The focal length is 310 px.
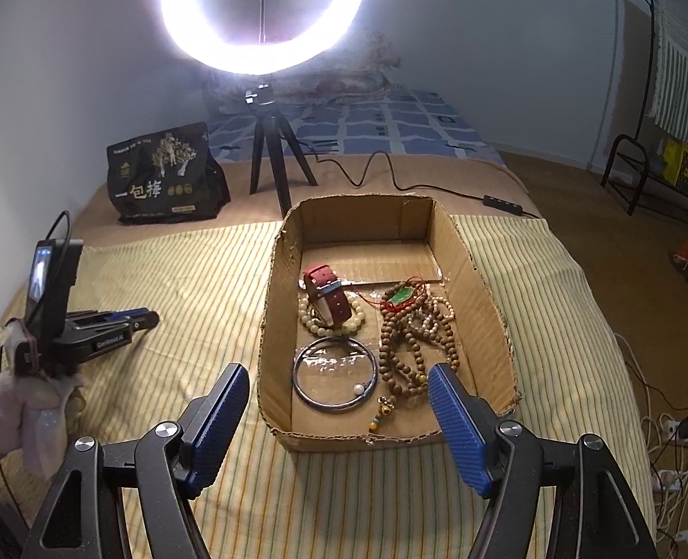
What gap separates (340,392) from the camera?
23.6 centimetres

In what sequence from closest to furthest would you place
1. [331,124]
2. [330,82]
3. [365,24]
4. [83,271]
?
[83,271]
[331,124]
[330,82]
[365,24]

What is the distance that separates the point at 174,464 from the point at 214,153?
0.816 meters

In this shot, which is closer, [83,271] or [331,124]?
[83,271]

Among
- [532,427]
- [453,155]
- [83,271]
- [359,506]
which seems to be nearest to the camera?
[359,506]

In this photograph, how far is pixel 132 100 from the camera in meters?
0.631

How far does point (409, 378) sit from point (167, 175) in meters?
0.469

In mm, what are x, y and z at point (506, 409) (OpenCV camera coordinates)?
(103, 81, 161)

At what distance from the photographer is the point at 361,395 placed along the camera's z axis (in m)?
0.229

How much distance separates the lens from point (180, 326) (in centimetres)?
29.3

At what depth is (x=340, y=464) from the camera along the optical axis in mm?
198

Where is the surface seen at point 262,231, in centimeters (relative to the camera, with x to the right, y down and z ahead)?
(-11.2, -6.6, 40.9)

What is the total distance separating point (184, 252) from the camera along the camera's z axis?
0.390m

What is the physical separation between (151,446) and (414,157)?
0.637 metres

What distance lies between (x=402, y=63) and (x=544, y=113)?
2.867 feet

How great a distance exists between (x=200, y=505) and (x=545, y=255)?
467 mm

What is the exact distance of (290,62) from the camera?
32.5 cm

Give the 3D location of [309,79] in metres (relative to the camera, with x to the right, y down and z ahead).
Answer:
(-0.126, -0.755, 0.980)

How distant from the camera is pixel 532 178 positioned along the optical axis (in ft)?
4.209

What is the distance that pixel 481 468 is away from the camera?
62 millimetres

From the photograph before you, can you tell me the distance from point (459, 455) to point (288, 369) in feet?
0.610

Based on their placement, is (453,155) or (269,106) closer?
(269,106)

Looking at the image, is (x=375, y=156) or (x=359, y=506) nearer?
(x=359, y=506)
